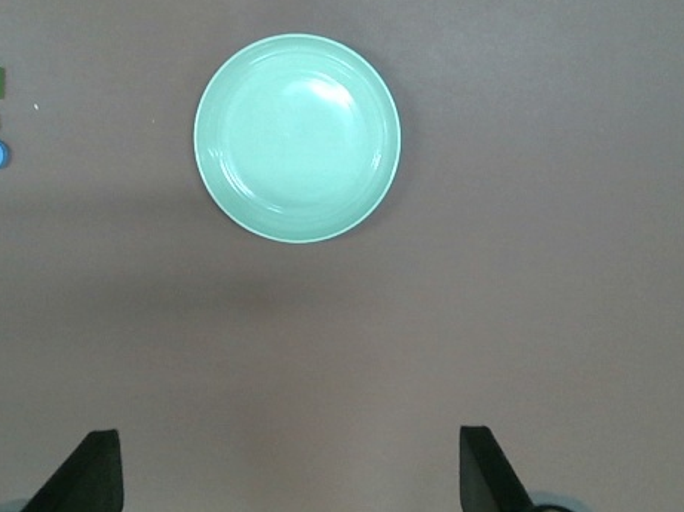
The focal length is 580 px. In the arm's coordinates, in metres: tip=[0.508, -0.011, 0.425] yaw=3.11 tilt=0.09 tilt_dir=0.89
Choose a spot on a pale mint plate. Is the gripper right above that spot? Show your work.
Pale mint plate: pixel (297, 129)
Going straight down, the gripper lands at: (337, 209)
Offset right in the image ≈ -0.040 m
Offset up in the image ≈ 0.079 m
Image right, in the arm's axes = (cos(yaw), sin(yaw)) = (cos(3.11), sin(3.11)) = (-1.000, 0.032)
Image up, in the arm's axes = (-sin(yaw), cos(yaw)) = (-0.032, -1.000)
Move = offset right * image right + offset up * image up = -0.040 * (-1.000, 0.032) + 0.079 * (-0.032, -1.000) = (0.037, -0.080) m
New position = tip + move = (0.508, -0.011) + (0.037, -0.080) = (0.545, -0.091) m
Distance to move = sqrt(0.037^2 + (-0.080)^2) = 0.088 m
Lined up (within 0.02 m)? 0.088 >= 0.02, so no
